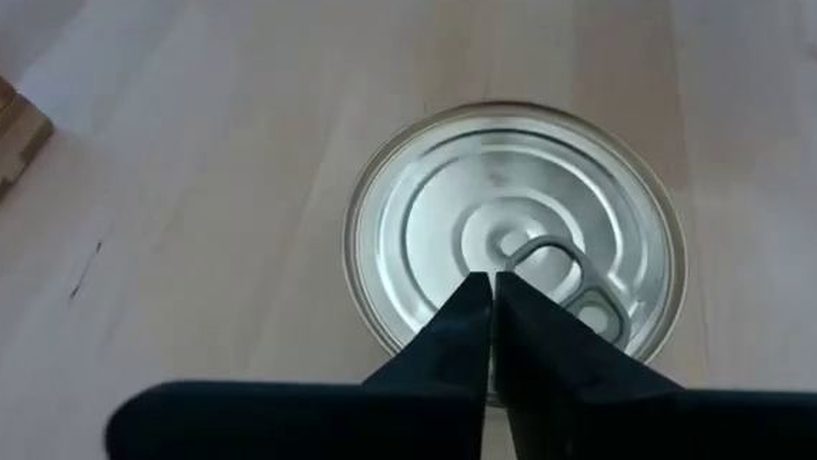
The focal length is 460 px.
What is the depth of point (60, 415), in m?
0.130
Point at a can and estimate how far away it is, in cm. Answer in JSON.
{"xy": [500, 173], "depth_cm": 12.8}
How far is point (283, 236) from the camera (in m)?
0.158
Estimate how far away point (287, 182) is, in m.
0.168
